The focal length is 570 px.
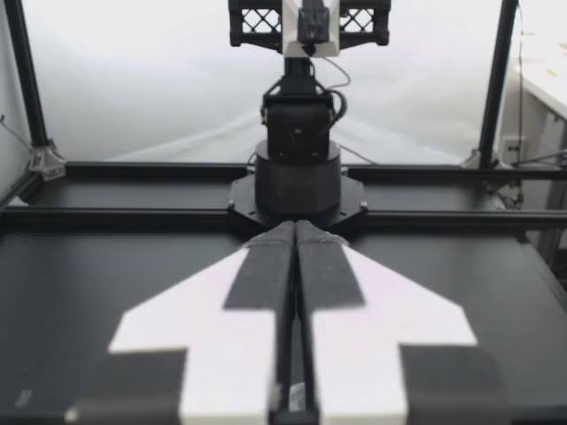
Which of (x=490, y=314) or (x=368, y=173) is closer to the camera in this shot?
(x=490, y=314)

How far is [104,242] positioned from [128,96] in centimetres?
31.5

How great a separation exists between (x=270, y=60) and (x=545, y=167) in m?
0.489

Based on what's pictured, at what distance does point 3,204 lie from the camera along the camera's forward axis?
0.829m

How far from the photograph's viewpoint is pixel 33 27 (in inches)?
35.19

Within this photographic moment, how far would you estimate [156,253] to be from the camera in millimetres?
723

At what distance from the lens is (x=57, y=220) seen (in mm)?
792

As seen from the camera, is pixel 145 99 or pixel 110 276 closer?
pixel 110 276

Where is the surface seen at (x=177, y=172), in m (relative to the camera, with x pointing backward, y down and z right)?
(-0.934, -0.062, -0.204)

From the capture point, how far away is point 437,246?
2.430 feet

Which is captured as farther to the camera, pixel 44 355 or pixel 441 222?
pixel 441 222

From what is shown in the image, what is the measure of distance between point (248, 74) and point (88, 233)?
1.220 feet

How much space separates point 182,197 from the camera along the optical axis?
2.854 feet

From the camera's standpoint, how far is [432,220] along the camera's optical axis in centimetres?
78.7

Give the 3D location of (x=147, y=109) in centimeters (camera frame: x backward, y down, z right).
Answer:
(-96.7, -17.2, -26.3)

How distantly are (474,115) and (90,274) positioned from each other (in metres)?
0.663

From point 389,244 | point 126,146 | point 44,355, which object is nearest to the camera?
point 44,355

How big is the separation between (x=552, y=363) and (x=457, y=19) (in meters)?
0.575

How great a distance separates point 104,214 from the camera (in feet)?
2.588

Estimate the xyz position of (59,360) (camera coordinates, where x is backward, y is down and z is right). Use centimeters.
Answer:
(-55.0, 14.8, -23.5)

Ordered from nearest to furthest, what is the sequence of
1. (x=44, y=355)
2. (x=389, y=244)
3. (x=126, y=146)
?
(x=44, y=355)
(x=389, y=244)
(x=126, y=146)

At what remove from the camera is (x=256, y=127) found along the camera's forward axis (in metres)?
0.983

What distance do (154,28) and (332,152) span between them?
0.374 meters
